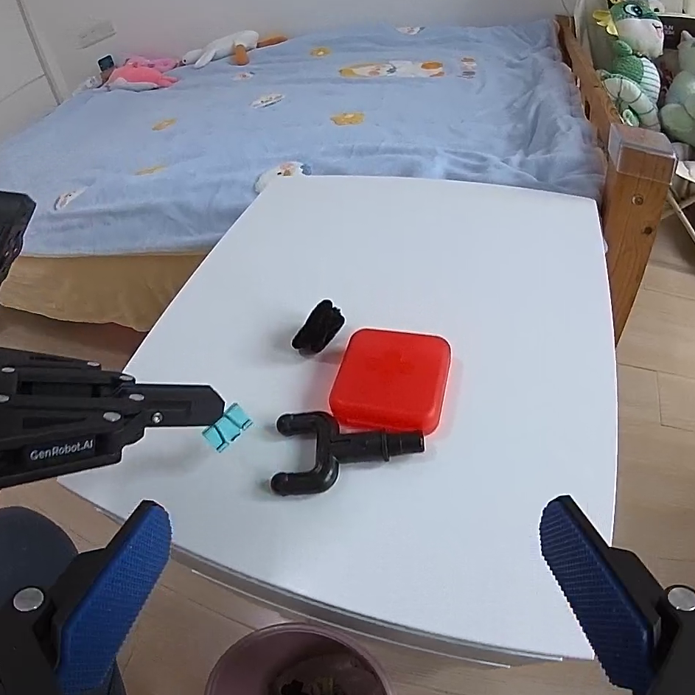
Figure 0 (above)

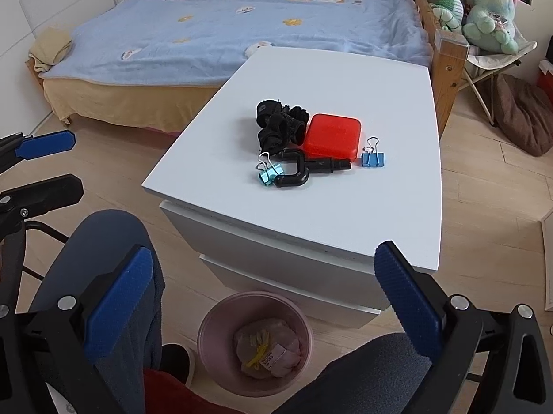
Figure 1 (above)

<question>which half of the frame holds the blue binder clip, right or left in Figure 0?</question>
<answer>left</answer>
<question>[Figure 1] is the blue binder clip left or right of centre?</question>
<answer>right</answer>
